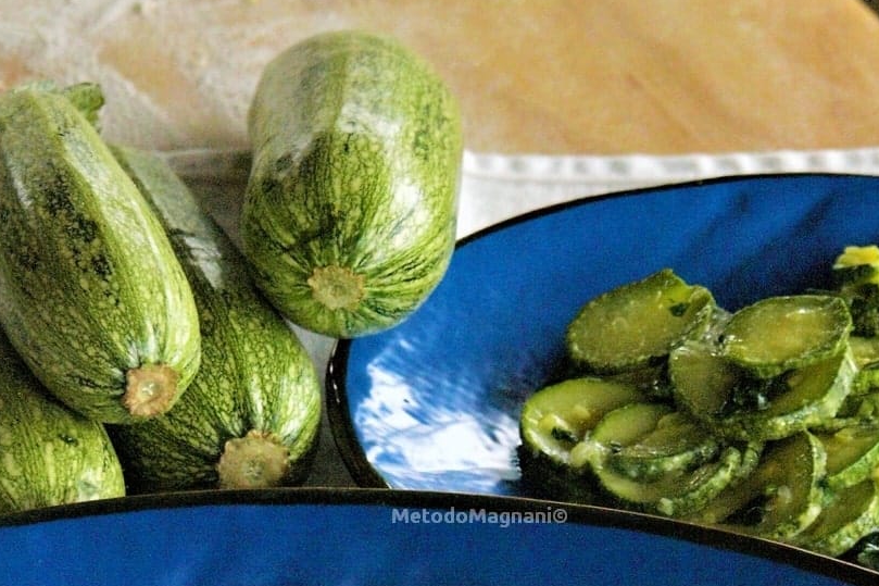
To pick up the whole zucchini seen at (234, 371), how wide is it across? 2.0 inches
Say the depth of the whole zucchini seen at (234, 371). 24.4 inches
